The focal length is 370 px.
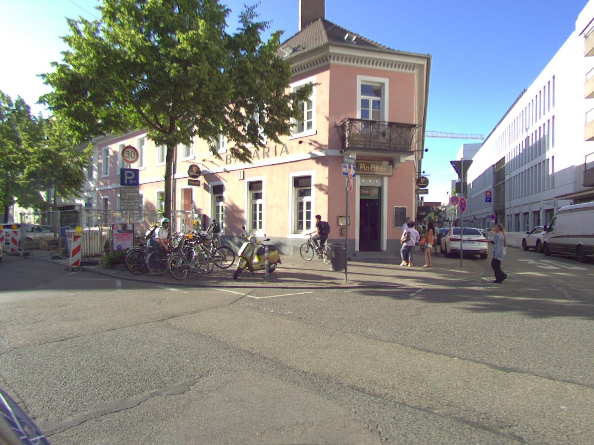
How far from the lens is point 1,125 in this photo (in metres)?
31.8

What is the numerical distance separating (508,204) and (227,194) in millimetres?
42488

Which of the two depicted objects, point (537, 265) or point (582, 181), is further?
point (582, 181)

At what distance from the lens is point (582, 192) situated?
2339 cm

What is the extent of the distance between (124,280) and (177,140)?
4277mm

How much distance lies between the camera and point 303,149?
15.7 metres

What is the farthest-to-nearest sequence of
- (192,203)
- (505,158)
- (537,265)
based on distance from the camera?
(505,158) > (192,203) > (537,265)

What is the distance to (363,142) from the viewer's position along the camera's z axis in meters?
14.4

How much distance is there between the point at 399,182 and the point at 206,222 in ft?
34.9

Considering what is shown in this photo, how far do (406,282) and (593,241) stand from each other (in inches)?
402

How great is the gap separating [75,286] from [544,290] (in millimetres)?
11255

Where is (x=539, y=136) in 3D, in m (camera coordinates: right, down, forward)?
(23.76, -8.23, 36.06)

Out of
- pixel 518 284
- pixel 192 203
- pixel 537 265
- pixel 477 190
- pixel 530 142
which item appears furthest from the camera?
pixel 477 190

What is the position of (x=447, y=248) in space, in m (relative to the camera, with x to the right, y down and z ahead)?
(7.23, 1.22, 17.70)

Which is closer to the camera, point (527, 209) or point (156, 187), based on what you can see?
point (156, 187)

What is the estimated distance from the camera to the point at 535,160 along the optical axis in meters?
37.0

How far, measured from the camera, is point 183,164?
72.2 ft

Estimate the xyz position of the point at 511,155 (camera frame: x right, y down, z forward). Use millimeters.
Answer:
(27250, -8294, 46754)

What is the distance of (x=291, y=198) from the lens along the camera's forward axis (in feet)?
53.1

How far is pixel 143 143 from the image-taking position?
26.6 m

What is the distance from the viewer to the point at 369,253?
1512cm

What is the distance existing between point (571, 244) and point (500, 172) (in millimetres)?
40290

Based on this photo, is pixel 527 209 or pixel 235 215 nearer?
pixel 235 215
